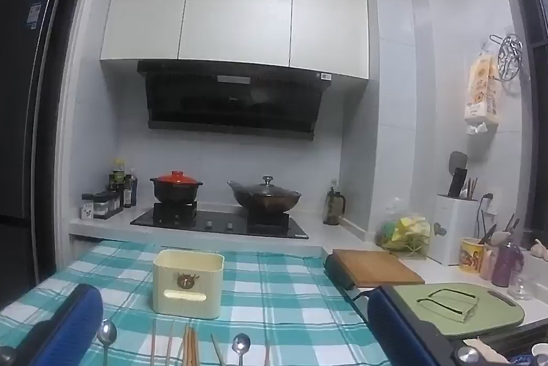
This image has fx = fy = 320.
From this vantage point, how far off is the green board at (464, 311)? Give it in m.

0.547 m.

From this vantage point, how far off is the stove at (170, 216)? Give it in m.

1.439 m.

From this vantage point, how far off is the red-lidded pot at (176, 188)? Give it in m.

1.423 m.

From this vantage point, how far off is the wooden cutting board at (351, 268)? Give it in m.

0.875 m.

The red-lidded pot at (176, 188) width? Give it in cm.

20.0 cm.

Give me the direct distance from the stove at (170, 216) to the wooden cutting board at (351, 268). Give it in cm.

84.9 cm.

